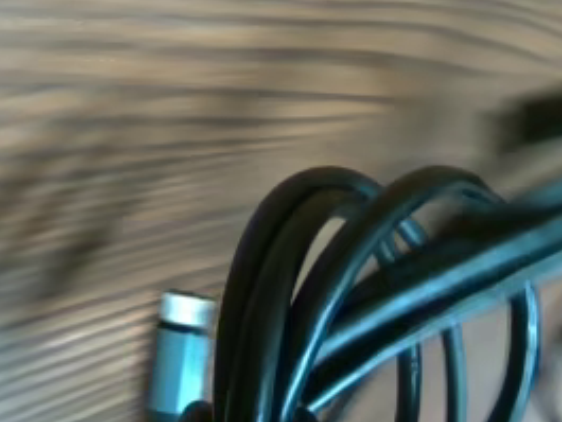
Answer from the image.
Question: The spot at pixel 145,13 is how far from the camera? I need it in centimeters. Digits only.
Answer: 11.4

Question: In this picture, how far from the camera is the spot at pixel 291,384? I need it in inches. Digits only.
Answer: 3.5

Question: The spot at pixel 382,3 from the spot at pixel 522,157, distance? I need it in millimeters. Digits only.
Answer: 132

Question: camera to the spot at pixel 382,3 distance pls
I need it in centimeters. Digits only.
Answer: 16.2

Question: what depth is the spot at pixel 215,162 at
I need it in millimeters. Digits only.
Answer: 141

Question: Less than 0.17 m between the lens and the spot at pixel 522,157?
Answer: nope

